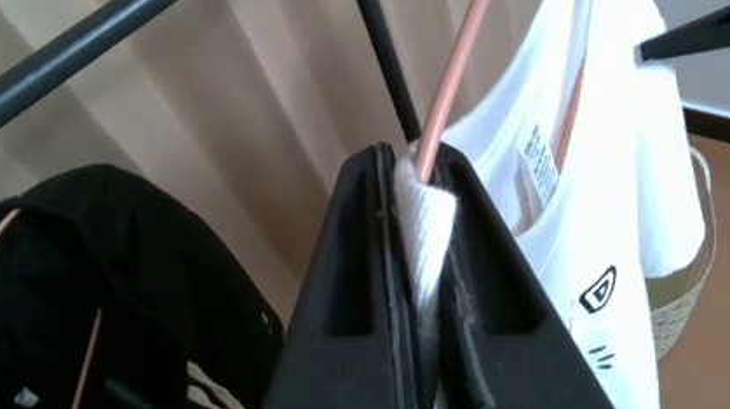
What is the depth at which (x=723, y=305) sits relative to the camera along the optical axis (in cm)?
126.7

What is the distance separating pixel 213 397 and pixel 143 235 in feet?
0.491

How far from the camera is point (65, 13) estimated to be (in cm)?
44.9

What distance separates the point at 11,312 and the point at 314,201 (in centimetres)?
52.2

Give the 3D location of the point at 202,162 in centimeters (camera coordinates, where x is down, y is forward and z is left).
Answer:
(-5.1, 67.3, 19.5)

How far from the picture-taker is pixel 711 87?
1.407m

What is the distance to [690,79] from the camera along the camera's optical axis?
142.6 cm

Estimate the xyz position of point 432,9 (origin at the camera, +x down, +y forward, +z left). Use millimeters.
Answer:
(-320, 908, -110)

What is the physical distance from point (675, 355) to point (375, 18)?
3.789 feet

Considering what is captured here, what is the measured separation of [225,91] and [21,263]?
1.043 feet

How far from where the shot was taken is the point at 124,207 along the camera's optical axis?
0.439m

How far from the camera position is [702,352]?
3.997 ft

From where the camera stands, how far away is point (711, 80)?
1391mm

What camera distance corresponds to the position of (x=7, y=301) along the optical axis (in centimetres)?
38.5

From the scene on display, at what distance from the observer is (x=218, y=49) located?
24.01 inches

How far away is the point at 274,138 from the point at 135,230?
340mm

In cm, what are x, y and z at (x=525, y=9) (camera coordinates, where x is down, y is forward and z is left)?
(-41.0, 116.3, -33.5)
